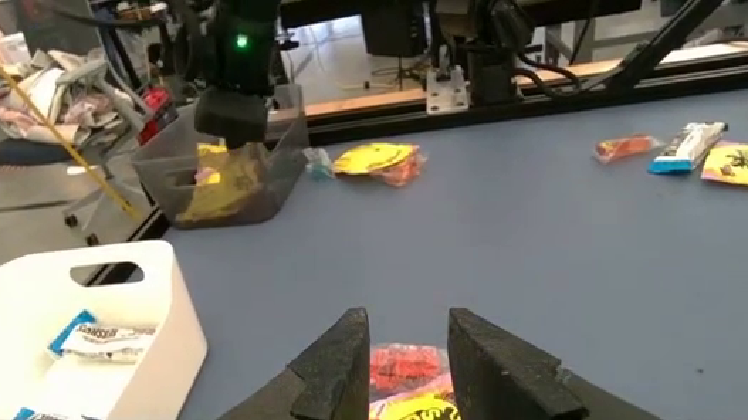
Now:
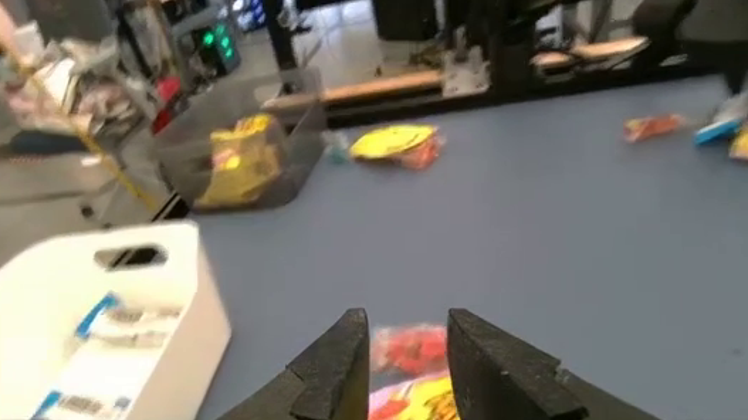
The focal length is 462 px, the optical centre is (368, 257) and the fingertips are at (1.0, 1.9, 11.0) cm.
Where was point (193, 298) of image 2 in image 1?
[169, 315]
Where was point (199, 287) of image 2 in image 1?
[175, 304]
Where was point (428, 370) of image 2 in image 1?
[401, 389]
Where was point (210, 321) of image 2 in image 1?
[186, 337]
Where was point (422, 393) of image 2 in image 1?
[394, 412]
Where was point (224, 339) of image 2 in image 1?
[201, 356]
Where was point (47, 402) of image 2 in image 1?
out of view
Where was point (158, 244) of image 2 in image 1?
[134, 262]
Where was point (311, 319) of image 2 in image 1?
[288, 337]
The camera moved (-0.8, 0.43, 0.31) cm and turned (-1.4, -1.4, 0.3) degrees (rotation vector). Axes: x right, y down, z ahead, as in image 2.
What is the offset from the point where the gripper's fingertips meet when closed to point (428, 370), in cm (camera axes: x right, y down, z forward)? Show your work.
Same point in image 1: (401, 389)
Lens distortion: small
Corrected for the turn = (401, 389) rotated by (1.4, 1.4, -0.3) degrees = (413, 377)
Parallax in x = 413 - 428 = -15 px
Pixels from centre = 413 - 368 = 45 px
Depth = (focal length × move right - pixels from centre × move ahead) / parallax = (462 × (-0.8) - 45 × 0.31) / (-15) = (-369.6 - 13.95) / (-15) = -383.55 / (-15) = 25.6 cm
Right of the camera = (x - centre x) × depth / focal length = (428 - 368) × 25.6 / 462 = 3.3 cm
Down from the camera = (y - centre y) × depth / focal length = (370 - 257) × 25.6 / 462 = 6.3 cm
Offset = (right, down, depth) - fingertips = (3.3, 6.3, 25.6) - (1.0, 1.9, 11.0) = (2.3, 4.4, 14.6) cm
Between the fingers? no
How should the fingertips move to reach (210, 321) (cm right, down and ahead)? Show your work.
Same point in image 1: (186, 337)
Lens distortion: small, but the shift is too small to rely on once the turn is undone
Depth ≈ 29.1 cm
Right of the camera = (x - centre x) × depth / focal length = (210 - 368) × 29.1 / 462 = -10.0 cm
Down from the camera = (y - centre y) × depth / focal length = (321 - 257) × 29.1 / 462 = 4.0 cm
Offset = (right, down, depth) - fingertips = (-10.0, 4.0, 29.1) - (1.0, 1.9, 11.0) = (-11.0, 2.1, 18.1) cm
Between the fingers? no
